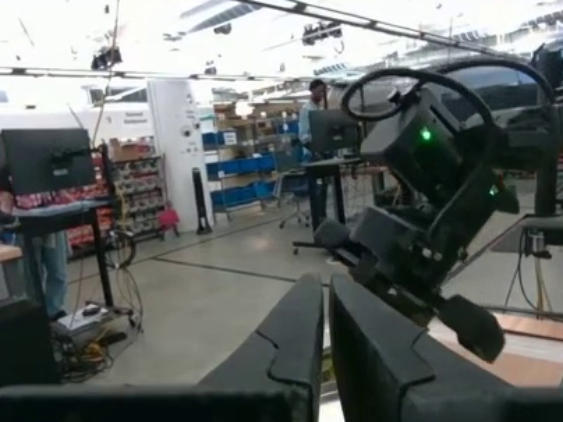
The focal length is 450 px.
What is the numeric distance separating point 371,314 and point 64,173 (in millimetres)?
3319

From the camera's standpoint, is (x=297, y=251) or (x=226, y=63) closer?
(x=297, y=251)

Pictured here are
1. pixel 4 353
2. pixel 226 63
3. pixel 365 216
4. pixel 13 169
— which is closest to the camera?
pixel 365 216

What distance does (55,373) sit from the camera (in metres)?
2.315

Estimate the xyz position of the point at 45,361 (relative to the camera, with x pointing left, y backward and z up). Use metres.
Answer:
(1.202, -2.282, -0.767)

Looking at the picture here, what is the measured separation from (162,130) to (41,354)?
153.11 inches

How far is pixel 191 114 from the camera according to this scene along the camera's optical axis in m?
5.788

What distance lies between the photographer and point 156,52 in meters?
5.463

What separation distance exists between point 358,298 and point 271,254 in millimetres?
4713

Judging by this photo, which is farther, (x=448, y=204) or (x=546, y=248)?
(x=546, y=248)

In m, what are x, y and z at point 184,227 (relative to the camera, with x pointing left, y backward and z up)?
(1.278, -5.976, -0.222)

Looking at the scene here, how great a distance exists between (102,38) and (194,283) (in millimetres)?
3097

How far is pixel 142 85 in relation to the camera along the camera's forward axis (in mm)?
5698

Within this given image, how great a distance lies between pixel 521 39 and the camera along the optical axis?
5.064 metres

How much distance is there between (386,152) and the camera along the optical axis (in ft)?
1.216

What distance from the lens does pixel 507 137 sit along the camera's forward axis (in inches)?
14.77

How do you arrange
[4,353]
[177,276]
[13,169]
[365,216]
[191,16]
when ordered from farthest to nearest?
[191,16]
[177,276]
[13,169]
[4,353]
[365,216]

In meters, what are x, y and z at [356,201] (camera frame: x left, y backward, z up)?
(-0.838, -5.082, 0.109)

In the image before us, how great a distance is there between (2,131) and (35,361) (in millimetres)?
1351

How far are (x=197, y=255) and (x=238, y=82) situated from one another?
2317 mm

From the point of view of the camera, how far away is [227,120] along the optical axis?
5.888m

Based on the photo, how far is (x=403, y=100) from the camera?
1.263 ft

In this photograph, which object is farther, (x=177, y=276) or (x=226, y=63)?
(x=226, y=63)
